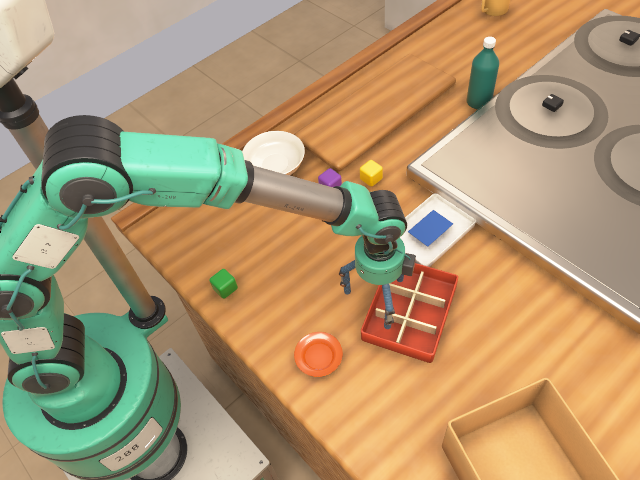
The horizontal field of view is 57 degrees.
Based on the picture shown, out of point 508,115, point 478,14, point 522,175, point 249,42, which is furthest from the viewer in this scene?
point 249,42

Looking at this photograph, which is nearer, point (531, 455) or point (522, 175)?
point (531, 455)

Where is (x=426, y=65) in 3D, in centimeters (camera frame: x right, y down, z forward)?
(34.0, -55.6, 187.0)

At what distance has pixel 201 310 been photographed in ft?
4.71

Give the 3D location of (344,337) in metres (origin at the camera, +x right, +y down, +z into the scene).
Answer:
(0.057, 0.226, 1.362)

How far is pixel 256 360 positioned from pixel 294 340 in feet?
0.32

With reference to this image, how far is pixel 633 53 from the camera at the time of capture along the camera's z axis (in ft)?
5.86

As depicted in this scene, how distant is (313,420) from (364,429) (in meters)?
0.11

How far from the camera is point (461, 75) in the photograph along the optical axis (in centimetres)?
187.1

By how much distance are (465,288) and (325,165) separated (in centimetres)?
54.4

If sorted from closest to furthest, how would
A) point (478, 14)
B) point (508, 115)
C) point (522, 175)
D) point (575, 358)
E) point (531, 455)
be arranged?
point (531, 455) < point (575, 358) < point (522, 175) < point (508, 115) < point (478, 14)

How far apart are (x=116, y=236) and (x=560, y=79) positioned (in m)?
2.00

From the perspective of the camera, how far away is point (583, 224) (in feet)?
4.72

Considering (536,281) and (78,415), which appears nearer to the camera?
(78,415)

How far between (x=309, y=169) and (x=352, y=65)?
1.518 ft

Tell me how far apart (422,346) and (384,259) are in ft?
0.98

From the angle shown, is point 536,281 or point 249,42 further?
point 249,42

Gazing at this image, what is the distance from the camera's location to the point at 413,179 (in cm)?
161.2

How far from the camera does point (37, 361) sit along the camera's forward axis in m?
1.10

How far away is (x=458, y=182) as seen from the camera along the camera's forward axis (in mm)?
1549

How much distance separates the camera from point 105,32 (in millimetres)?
3450

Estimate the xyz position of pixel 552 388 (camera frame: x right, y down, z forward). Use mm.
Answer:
(442, 283, 1116)

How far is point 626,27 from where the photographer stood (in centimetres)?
186.1
